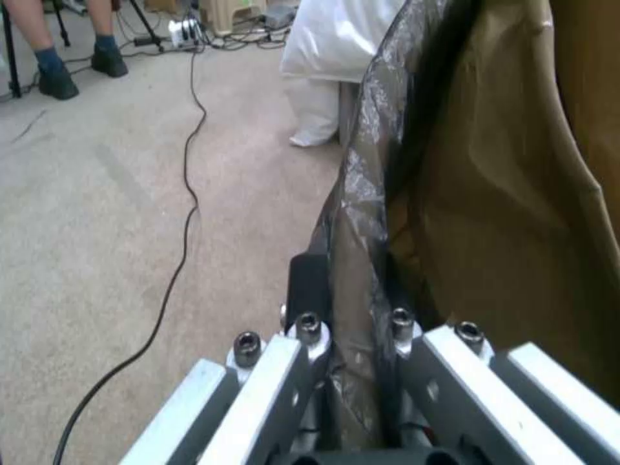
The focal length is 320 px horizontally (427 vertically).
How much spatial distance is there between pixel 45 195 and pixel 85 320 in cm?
48.2

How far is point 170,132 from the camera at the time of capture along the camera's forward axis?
1176 mm

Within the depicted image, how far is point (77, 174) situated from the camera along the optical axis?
1.014 meters

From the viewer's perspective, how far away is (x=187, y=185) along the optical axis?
957mm

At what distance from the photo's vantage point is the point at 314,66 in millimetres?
902

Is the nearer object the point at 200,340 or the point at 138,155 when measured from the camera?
the point at 200,340

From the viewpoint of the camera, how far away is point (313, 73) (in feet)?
3.022

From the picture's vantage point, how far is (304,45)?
892 millimetres

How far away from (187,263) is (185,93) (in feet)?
2.830

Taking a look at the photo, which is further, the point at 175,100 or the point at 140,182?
the point at 175,100

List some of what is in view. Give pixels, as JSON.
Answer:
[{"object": "crinkled brown liner", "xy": [362, 194]}]

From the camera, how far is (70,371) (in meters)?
0.596

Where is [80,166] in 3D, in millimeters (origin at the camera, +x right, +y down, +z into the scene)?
(-759, -170, 1041)

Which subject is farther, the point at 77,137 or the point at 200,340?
the point at 77,137

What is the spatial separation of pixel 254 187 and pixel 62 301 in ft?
1.657

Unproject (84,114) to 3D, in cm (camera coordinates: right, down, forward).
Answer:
(-92.7, -37.2, 129.3)

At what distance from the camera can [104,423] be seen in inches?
21.05

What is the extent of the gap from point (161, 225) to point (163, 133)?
43.9 centimetres
